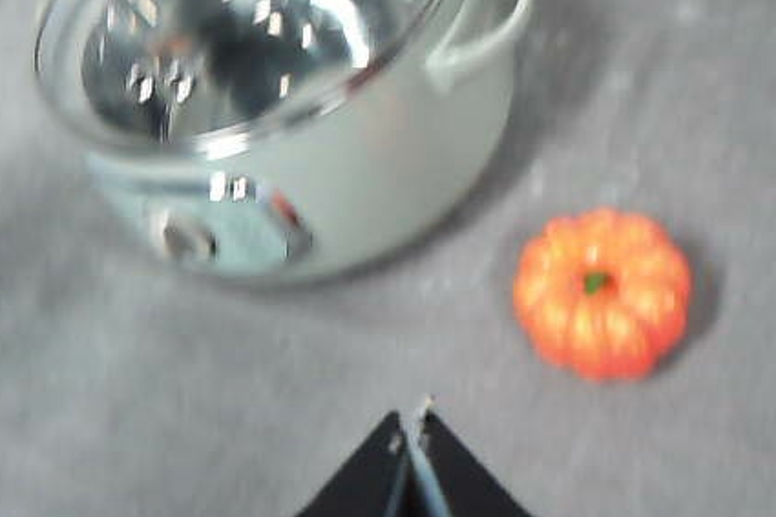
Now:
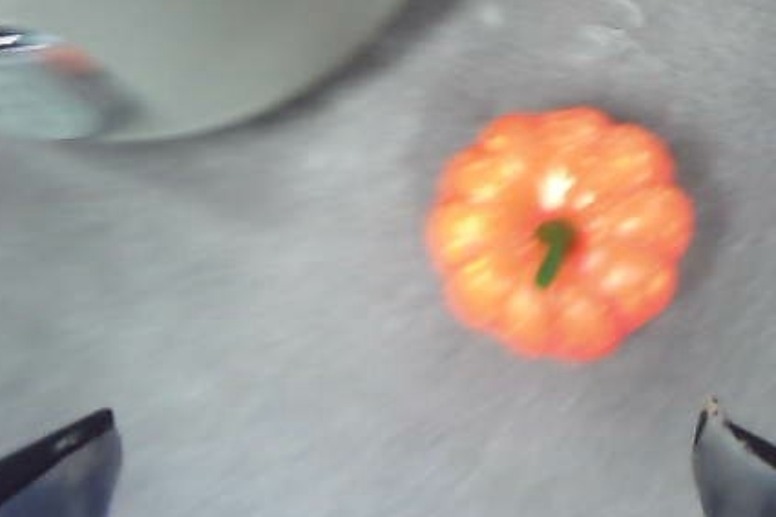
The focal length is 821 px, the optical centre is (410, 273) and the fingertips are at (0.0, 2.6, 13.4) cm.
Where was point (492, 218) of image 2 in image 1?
[552, 276]
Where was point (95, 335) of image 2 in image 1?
[279, 418]
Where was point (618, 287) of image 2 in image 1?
[645, 311]
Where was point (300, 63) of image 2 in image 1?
[415, 211]
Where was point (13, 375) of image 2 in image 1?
[218, 455]
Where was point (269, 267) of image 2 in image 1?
[399, 356]
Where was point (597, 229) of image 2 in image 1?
[624, 274]
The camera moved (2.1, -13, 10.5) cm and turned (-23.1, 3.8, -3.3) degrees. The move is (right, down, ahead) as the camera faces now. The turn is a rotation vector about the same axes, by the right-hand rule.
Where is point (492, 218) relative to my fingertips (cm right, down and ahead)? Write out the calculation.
Match in image 1: (552, 276)
Lens distortion: small
Without the rotation = (552, 276) rotated by (23.1, -3.8, 3.3) degrees = (515, -64)
Shift in y = -64 - 218 = -282 px
Pixels from centre = -64 - 273 = -337 px
Depth = (focal length * move down - pixels from centre * move ahead) / shift = (821 * (-13) - (-337) * 10.5) / (-282) = (-10673 - (-3538.5)) / (-282) = -7134.5 / (-282) = 25.3 cm
Right of the camera = (x - centre x) * depth / focal length = (492 - 410) * 25.3 / 821 = 2.5 cm
Down from the camera = (y - centre y) * depth / focal length = (218 - 273) * 25.3 / 821 = -1.7 cm
From the fingertips = (right, down, depth) - fingertips = (2.5, -1.7, 25.3) - (0.0, 2.6, 13.4) = (2.5, -4.3, 11.9) cm
Between the fingers? no
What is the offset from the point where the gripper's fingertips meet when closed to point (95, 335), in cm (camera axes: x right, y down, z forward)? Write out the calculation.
Match in image 1: (279, 418)
Lens distortion: small
Without the rotation = (279, 418) rotated by (23.1, -3.8, 3.3) degrees = (221, 72)
Shift in y = 72 - 335 = -263 px
Pixels from centre = 72 - 273 = -201 px
Depth = (focal length * move down - pixels from centre * move ahead) / shift = (821 * (-13) - (-201) * 10.5) / (-263) = (-10673 - (-2110.5)) / (-263) = -8562.5 / (-263) = 32.6 cm
Right of the camera = (x - centre x) * depth / focal length = (95 - 410) * 32.6 / 821 = -12.5 cm
Down from the camera = (y - centre y) * depth / focal length = (335 - 273) * 32.6 / 821 = 2.5 cm
From the fingertips = (right, down, depth) - fingertips = (-12.5, 2.5, 32.6) - (0.0, 2.6, 13.4) = (-12.5, -0.1, 19.2) cm
Between the fingers? no
